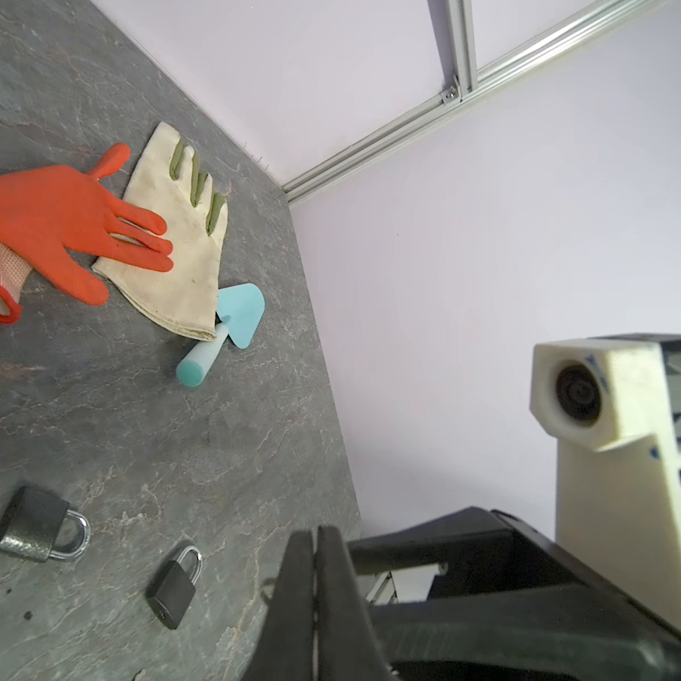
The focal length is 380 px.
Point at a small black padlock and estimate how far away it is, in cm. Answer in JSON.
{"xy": [169, 594], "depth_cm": 27.7}
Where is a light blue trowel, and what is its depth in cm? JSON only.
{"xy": [241, 303], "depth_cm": 47.6}
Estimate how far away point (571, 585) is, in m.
0.121
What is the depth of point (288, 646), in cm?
6.1
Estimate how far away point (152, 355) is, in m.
0.347
